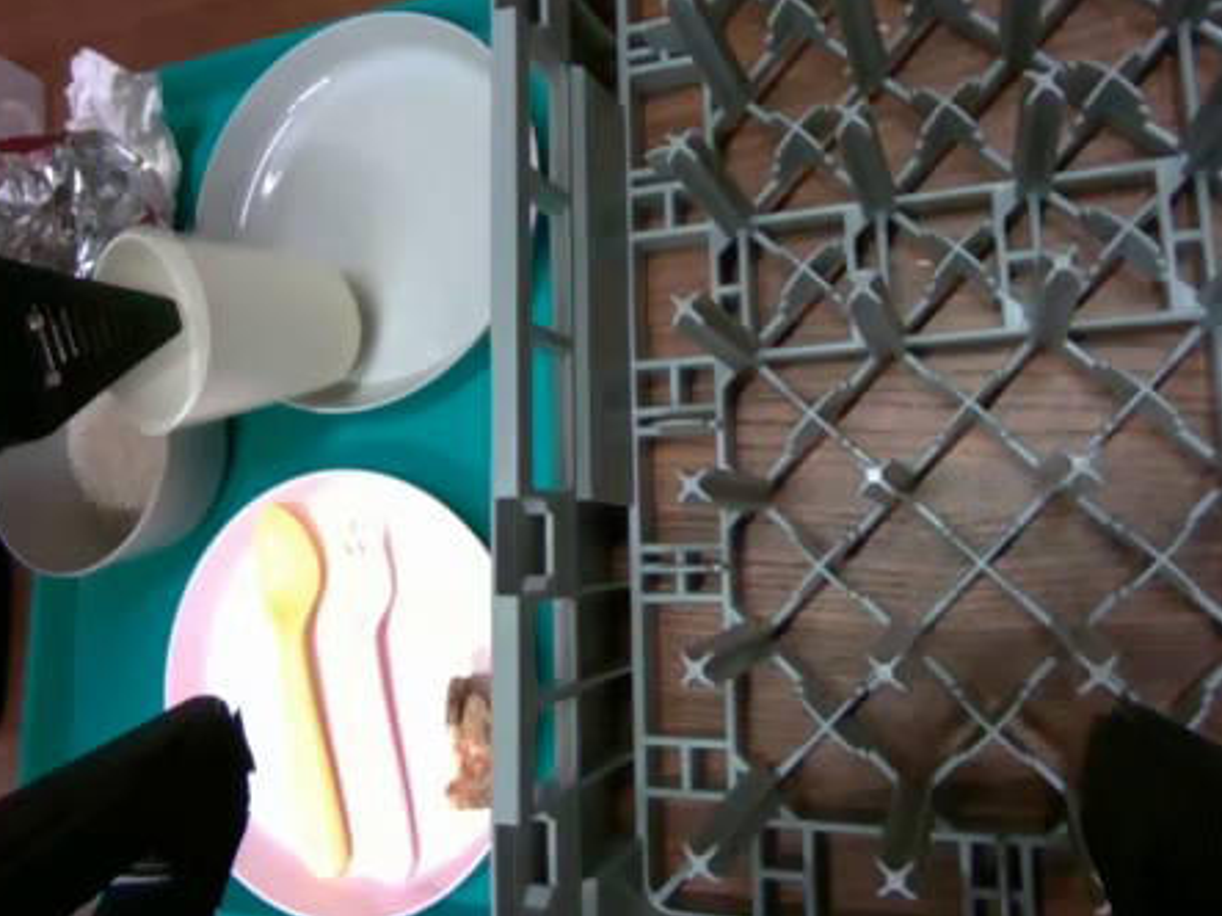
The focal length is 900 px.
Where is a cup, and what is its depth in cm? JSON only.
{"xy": [263, 346], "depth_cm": 35.5}
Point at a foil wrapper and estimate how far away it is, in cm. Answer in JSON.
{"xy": [73, 188], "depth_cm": 40.8}
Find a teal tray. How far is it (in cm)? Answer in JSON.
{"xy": [423, 440], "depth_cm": 39.7}
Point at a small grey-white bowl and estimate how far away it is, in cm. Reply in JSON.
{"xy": [53, 531], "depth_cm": 42.9}
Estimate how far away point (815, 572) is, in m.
0.320
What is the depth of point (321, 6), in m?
0.454
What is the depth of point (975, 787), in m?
0.301
